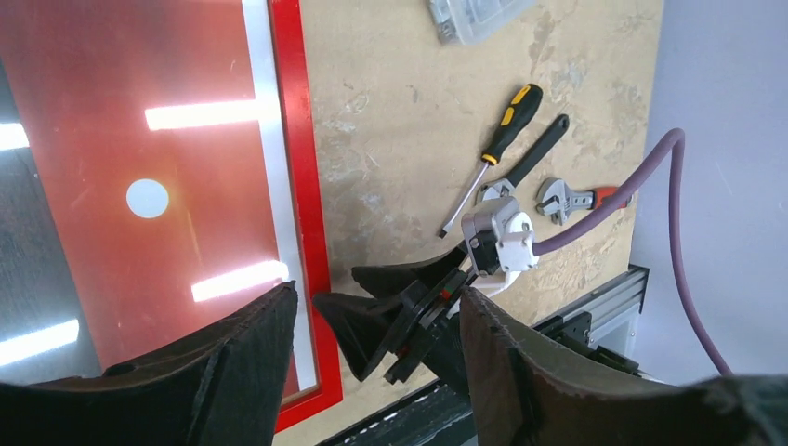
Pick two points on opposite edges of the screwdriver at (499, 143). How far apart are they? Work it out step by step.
Physical span ≈ 19.5 cm
Opposite edges: (441, 238), (536, 86)
Span in the image = sqrt((536 - 441)^2 + (238 - 86)^2) = 179 px
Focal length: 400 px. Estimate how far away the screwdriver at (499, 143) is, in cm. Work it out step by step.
Depth = focal length * physical span / span in the image = 400 * 19.5 / 179 = 43.6 cm
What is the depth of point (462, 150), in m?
0.426
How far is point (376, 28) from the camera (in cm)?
33.9
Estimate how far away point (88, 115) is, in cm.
24.3
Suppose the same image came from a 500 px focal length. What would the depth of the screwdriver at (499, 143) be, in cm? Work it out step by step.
Depth = focal length * physical span / span in the image = 500 * 19.5 / 179 = 54.5 cm
